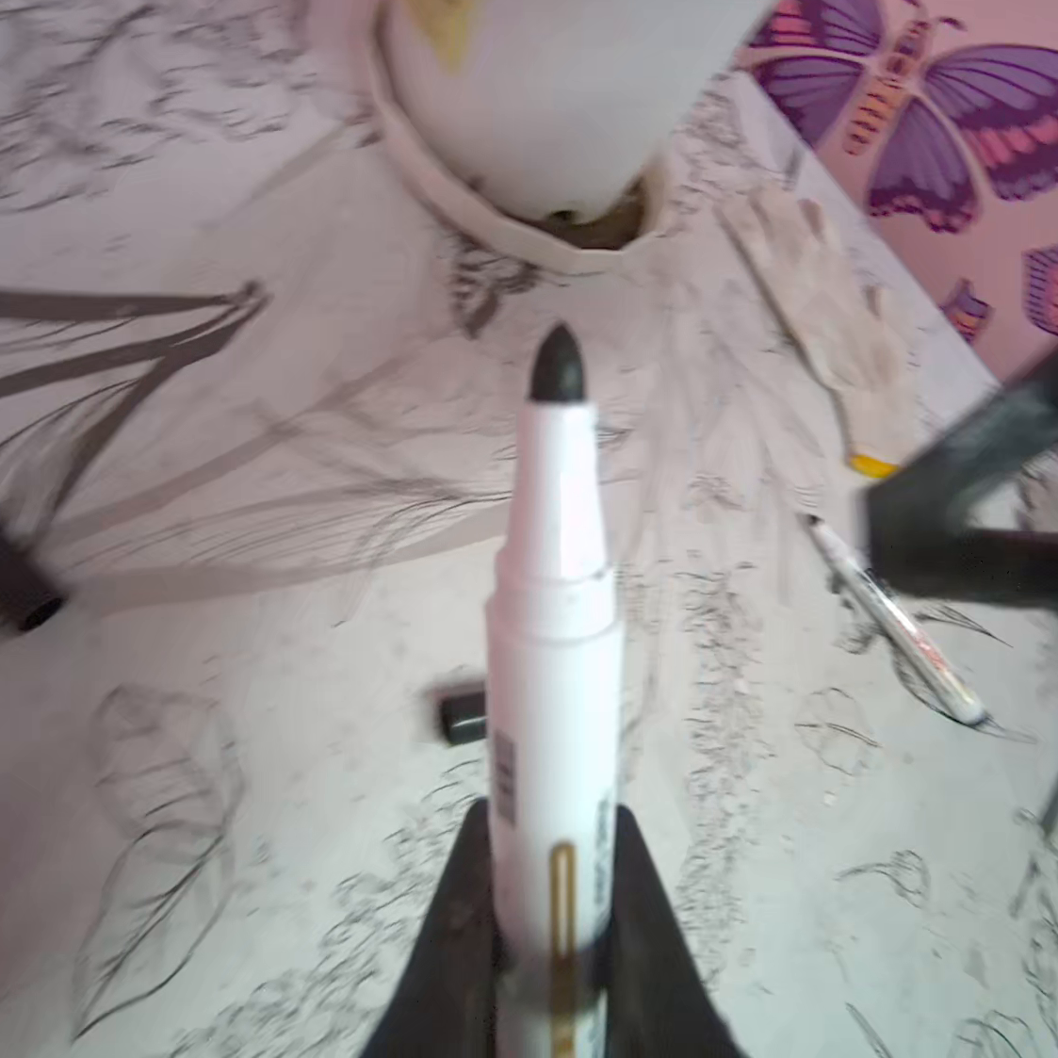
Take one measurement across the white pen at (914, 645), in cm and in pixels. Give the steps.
Physical size ≈ 12.5 cm
Edges: (808, 515), (978, 723)
Size in the image = √((978 - 808)² + (723 - 515)²) = 269 px
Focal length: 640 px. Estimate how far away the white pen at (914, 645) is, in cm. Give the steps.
Distance = focal length × physical size / size in the image = 640 × 12.5 / 269 = 29.7 cm
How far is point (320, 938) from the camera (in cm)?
16.0
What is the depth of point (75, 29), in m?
0.227
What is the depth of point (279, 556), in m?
0.191
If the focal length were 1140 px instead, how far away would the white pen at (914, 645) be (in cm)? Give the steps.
Distance = focal length × physical size / size in the image = 1140 × 12.5 / 269 = 53.0 cm
